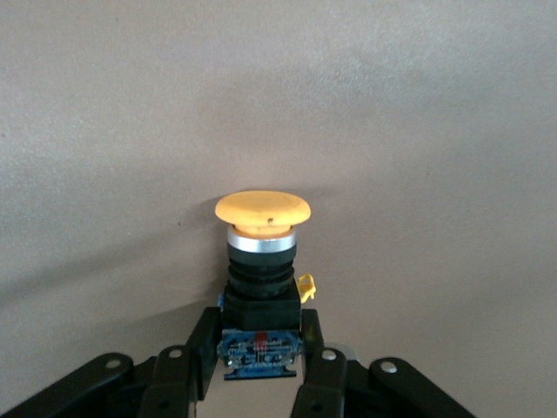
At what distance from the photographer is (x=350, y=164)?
0.157m

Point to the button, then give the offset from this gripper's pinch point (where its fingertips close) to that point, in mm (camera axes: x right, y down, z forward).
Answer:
[261, 261], offset (3, -43, -32)

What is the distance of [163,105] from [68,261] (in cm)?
7.9

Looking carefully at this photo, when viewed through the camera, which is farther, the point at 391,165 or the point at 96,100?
the point at 391,165

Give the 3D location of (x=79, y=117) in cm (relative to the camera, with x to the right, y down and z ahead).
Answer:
(-8.0, -3.8, 13.3)

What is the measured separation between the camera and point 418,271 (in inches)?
7.00

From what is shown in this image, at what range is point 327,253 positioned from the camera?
0.545 feet

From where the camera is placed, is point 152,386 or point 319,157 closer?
point 152,386

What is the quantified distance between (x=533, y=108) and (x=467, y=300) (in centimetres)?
10.6

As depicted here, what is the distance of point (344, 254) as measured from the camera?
0.168 metres

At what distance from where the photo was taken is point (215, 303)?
0.162m

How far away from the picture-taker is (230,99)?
141mm

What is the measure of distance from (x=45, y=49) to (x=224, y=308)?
121 millimetres

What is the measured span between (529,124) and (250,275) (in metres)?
0.158

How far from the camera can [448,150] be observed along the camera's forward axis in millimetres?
164

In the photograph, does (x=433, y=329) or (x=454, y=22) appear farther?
(x=433, y=329)

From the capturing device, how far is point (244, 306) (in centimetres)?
13.6

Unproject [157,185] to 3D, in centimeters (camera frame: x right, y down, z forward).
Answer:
(-5.3, -1.1, 14.4)
